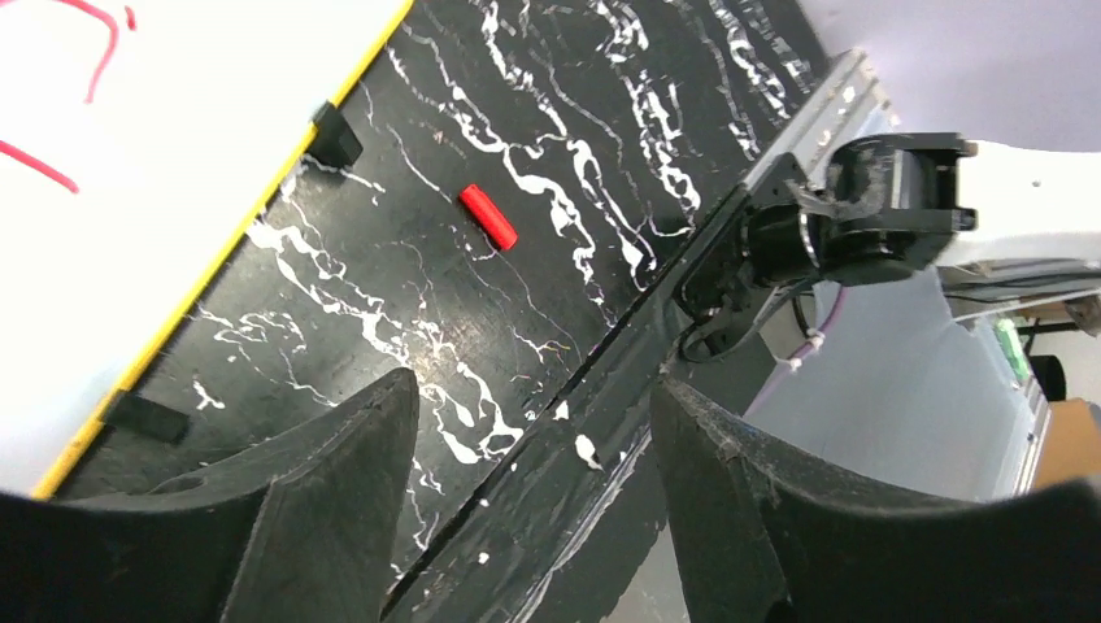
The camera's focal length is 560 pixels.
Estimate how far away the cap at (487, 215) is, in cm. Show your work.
True span ~ 4.2 cm
Endpoints: (466, 188), (512, 246)
Apparent span = sqrt((512 - 466)**2 + (246 - 188)**2) = 74 px
Depth = focal length * true span / apparent span = 560 * 4.2 / 74 = 31.8 cm
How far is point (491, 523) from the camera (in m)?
0.32
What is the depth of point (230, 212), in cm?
23.4
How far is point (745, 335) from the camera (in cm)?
42.9
